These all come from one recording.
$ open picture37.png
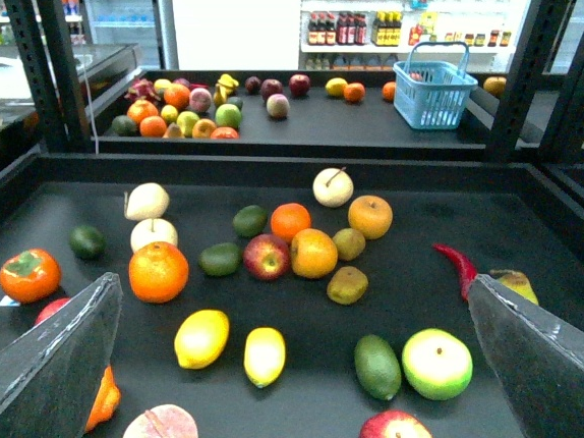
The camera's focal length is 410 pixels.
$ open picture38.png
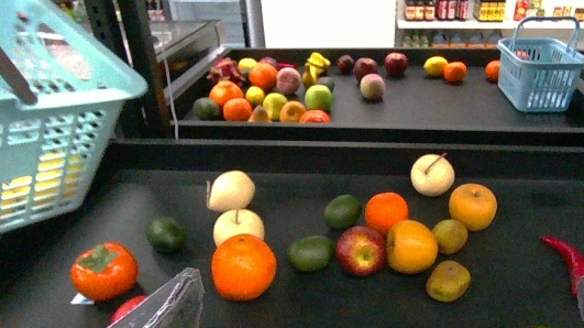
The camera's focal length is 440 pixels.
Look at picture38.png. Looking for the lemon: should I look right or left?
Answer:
Right
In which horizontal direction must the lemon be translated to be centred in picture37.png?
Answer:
Right
